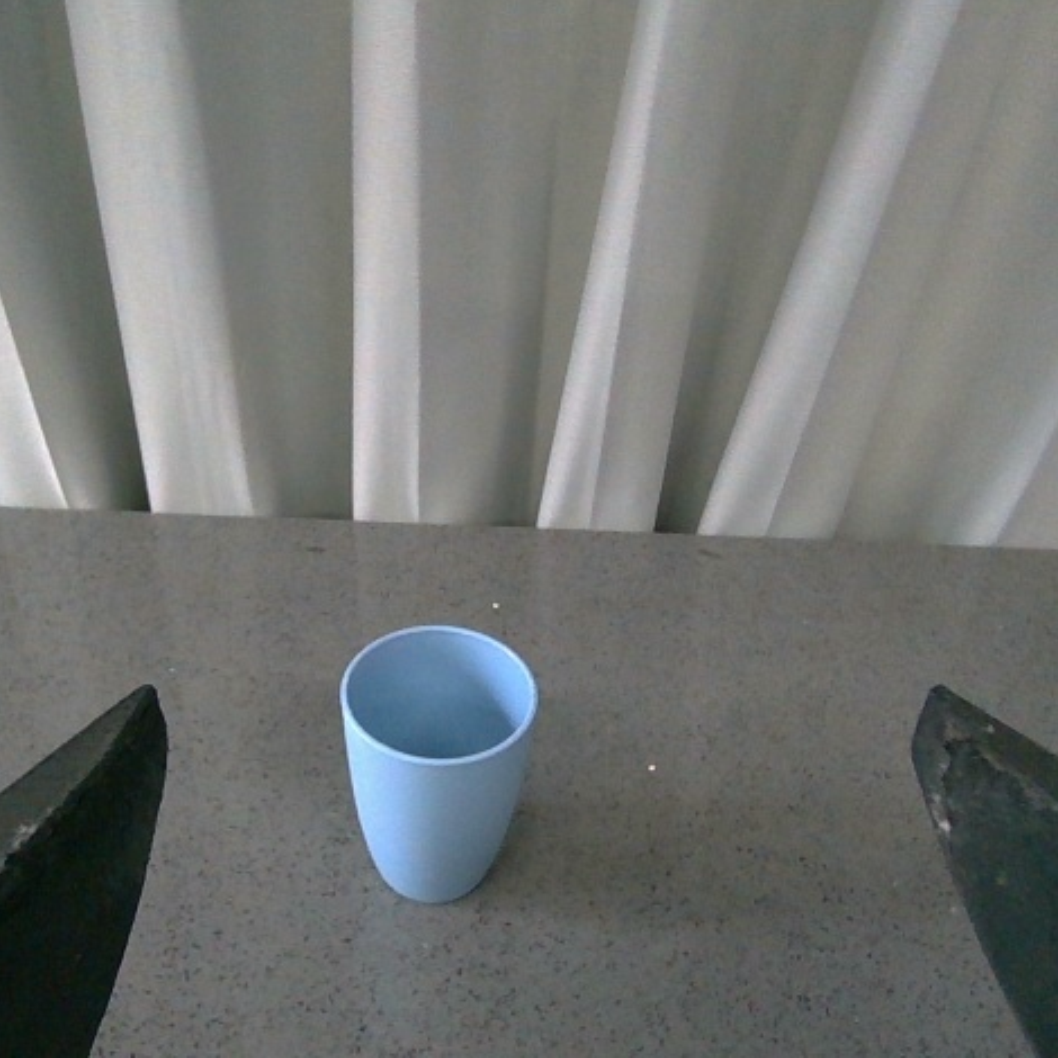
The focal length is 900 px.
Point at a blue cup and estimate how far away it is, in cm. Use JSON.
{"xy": [440, 698], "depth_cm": 40.1}
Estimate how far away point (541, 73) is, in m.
0.510
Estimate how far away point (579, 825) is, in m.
0.431
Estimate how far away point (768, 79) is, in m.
0.501
